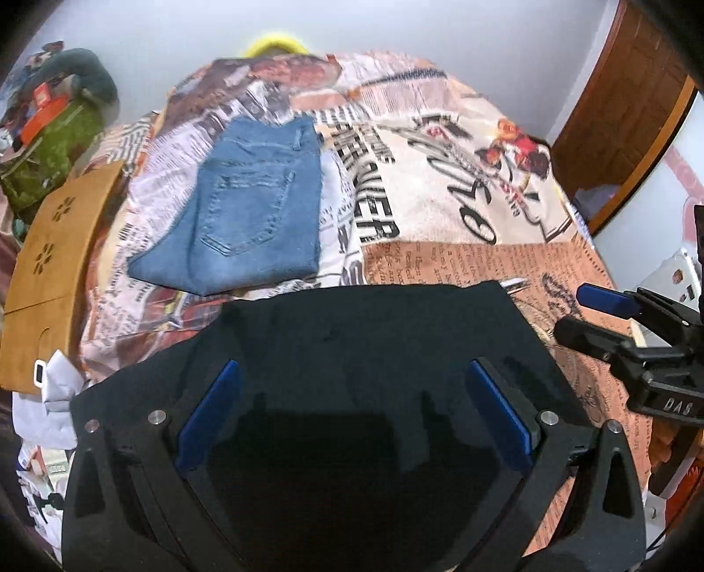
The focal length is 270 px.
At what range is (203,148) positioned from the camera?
0.361 m

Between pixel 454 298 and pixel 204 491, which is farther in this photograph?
pixel 454 298

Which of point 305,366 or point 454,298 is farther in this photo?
point 454,298

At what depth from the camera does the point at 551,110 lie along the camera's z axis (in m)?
1.351

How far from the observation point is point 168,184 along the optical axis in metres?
0.325

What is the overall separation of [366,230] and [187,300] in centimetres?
21.3

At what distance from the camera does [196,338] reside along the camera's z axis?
0.674 ft

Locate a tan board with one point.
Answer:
(53,255)

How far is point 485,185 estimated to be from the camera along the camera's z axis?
1.026 ft

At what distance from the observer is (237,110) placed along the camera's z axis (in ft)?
1.321

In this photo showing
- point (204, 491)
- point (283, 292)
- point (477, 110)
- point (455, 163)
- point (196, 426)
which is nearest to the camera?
point (196, 426)

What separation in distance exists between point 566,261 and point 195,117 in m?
0.683

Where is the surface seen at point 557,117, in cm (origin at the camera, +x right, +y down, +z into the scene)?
(166.2, -135.3, 140.5)

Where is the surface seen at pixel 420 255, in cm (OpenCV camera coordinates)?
(6.9, -2.9, 27.1)

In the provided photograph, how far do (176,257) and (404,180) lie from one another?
28.5cm

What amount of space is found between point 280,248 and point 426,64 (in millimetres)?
564

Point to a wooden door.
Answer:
(616, 109)

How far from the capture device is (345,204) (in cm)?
31.7

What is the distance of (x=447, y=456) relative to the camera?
0.137 meters
